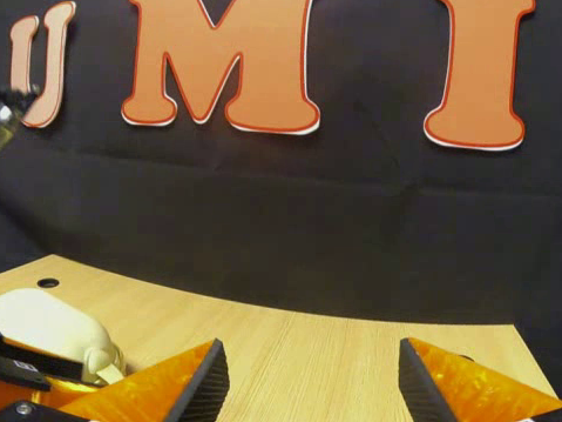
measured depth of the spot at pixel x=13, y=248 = 87.8 cm
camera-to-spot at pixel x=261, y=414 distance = 43.6 cm
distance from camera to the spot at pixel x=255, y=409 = 44.5 cm
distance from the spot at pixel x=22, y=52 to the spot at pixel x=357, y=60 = 74.4 cm
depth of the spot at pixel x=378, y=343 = 60.8 cm
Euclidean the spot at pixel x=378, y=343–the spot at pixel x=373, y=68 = 49.5 cm
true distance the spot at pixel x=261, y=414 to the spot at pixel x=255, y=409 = 1.3 cm
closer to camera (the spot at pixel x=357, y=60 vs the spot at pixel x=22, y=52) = the spot at pixel x=357, y=60
